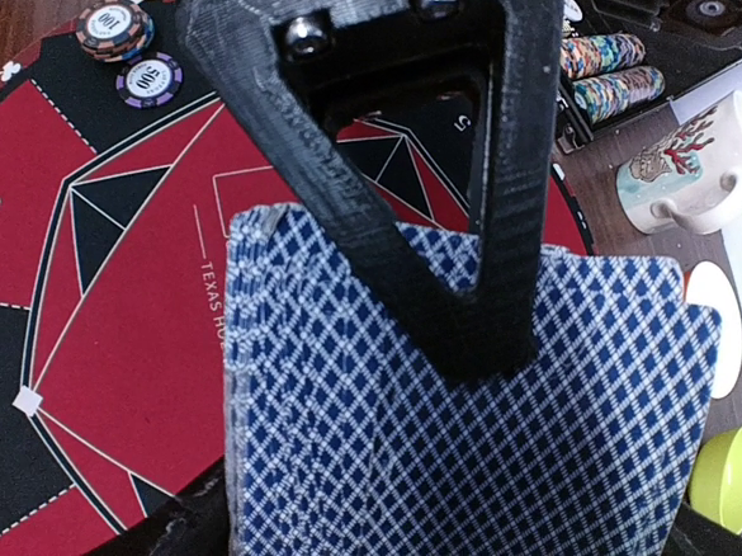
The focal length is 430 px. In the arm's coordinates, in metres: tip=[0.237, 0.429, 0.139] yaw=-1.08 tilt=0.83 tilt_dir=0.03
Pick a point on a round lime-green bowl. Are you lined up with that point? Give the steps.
Round lime-green bowl: at (733, 508)
Going straight down, the gripper lands at: (418, 479)
Error right in the image ~ 0.408 m
Error up in the image ~ -0.144 m
Image right, in the arm's axes = (cos(yaw), sin(yaw)) = (cos(-1.08), sin(-1.08)) = (0.471, -0.882)
Image up, in the arm's axes = (-sin(yaw), cos(yaw)) = (0.882, 0.471)
Move = error right * image right + error up * image up = 0.408 * (0.471, -0.882) + (-0.144) * (0.882, 0.471) = (0.065, -0.428) m
New position = tip + move = (0.237, 0.429) + (0.065, -0.428) = (0.302, 0.001) m
Distance to move = sqrt(0.065**2 + (-0.428)**2) = 0.433 m
Lined up (within 0.02 m)? 0.433 >= 0.02, so no
